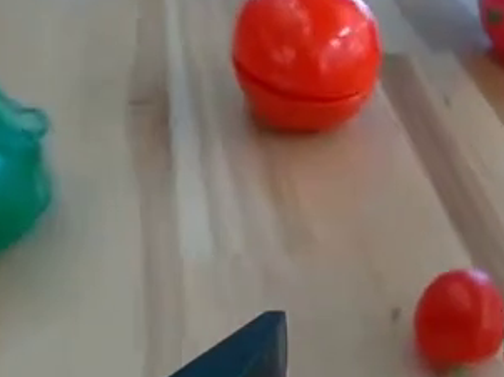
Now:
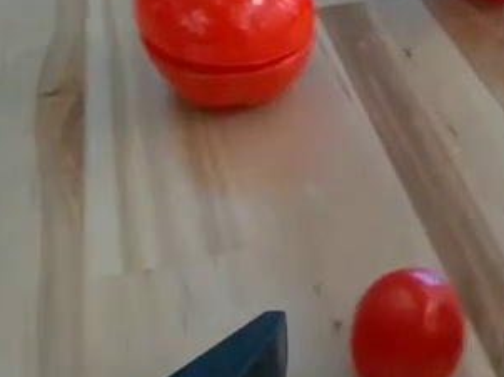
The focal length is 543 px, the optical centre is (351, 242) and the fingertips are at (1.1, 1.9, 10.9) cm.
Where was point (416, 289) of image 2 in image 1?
[471, 285]
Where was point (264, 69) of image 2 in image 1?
[334, 102]
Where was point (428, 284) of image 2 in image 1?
[480, 281]
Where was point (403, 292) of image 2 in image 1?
[460, 286]
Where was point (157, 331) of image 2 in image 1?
[246, 304]
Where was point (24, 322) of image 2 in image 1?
[132, 290]
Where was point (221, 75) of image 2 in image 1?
[298, 102]
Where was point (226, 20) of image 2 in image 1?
[308, 58]
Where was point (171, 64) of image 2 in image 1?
[259, 88]
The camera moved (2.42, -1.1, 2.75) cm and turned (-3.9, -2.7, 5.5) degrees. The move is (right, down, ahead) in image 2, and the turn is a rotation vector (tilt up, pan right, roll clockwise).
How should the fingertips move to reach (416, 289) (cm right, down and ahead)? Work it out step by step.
Same point in image 1: (471, 285)
Lens distortion: small
Without the rotation = (471, 285) rotated by (3.9, 2.7, -5.5) degrees = (500, 235)
Shift in x = 500 − 416 = 84 px
Pixels from centre = 500 − 351 = 149 px
Depth = (focal length × move right − pixels from centre × move ahead) ÷ shift = (543 × 2.42 − 149 × 2.75) ÷ 84 = (1314.06 − 409.75) ÷ 84 = 904.31 ÷ 84 = 10.8 cm
Right of the camera = (x − centre x) × depth ÷ focal length = (416 − 351) × 10.8 ÷ 543 = 1.3 cm
Down from the camera = (y − centre y) × depth ÷ focal length = (289 − 242) × 10.8 ÷ 543 = 0.9 cm
From the fingertips = (right, down, depth) − fingertips = (1.3, 0.9, 10.8) − (1.1, 1.9, 10.9) = (0.2, -1.0, -0.1) cm
Would closing now pinch that exact spot? yes
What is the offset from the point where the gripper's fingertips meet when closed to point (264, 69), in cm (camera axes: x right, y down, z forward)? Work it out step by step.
Same point in image 1: (334, 102)
Lens distortion: small
Without the rotation = (334, 102) rotated by (3.9, 2.7, -5.5) degrees = (344, 63)
Shift in x = 344 − 264 = 80 px
Pixels from centre = 344 − 351 = -7 px
Depth = (focal length × move right − pixels from centre × move ahead) ÷ shift = (543 × 2.42 − (-7) × 2.75) ÷ 80 = (1314.06 − (-19.25)) ÷ 80 = 1333.31 ÷ 80 = 16.7 cm
Right of the camera = (x − centre x) × depth ÷ focal length = (264 − 351) × 16.7 ÷ 543 = -2.7 cm
Down from the camera = (y − centre y) × depth ÷ focal length = (69 − 242) × 16.7 ÷ 543 = -5.3 cm
From the fingertips = (right, down, depth) − fingertips = (-2.7, -5.3, 16.7) − (1.1, 1.9, 10.9) = (-3.8, -7.2, 5.8) cm
Would closing now pinch that exact spot? no
